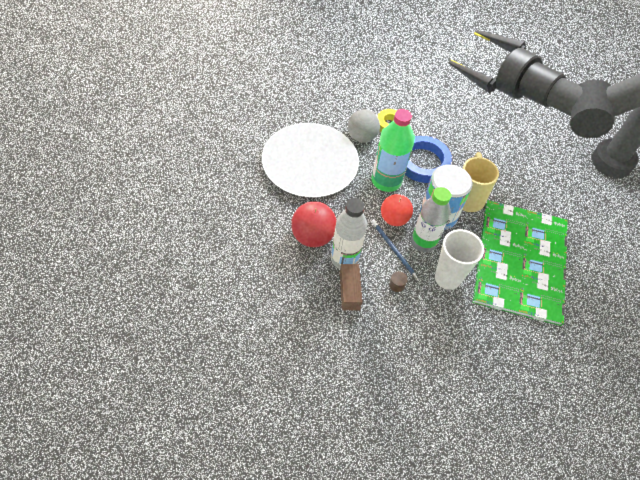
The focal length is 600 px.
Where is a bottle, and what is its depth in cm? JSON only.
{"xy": [393, 152], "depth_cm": 109.2}
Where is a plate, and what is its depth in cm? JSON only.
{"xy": [310, 160], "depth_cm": 121.2}
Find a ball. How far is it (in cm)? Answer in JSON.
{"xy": [363, 125], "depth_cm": 120.2}
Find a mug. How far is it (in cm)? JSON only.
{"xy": [480, 174], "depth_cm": 117.0}
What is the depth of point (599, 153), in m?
1.24
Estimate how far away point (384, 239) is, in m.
1.12
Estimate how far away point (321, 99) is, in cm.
131.6
